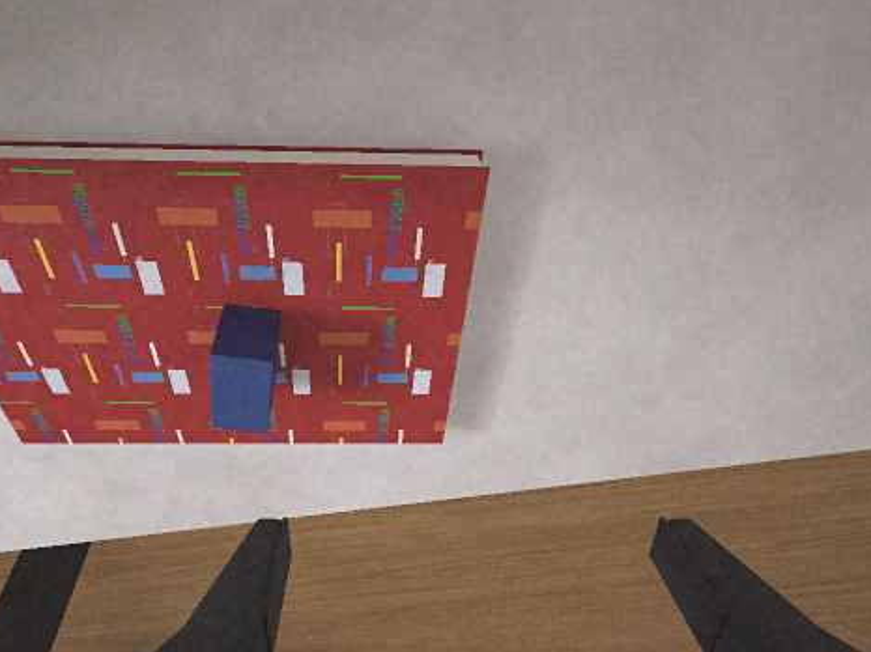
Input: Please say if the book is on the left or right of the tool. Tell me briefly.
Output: Left, I think.
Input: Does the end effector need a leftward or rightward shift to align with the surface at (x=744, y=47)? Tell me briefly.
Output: Should be right.
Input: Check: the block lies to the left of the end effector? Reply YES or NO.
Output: YES
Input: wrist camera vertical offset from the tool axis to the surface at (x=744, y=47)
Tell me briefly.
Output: The surface at (x=744, y=47) is 7.9 centimetres up.
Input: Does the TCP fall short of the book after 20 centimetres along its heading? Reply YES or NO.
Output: NO
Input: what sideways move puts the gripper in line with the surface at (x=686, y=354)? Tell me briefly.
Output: 13.9 centimetres to the right, approximately.
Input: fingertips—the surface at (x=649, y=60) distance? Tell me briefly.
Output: About 18.4 centimetres straight-line.
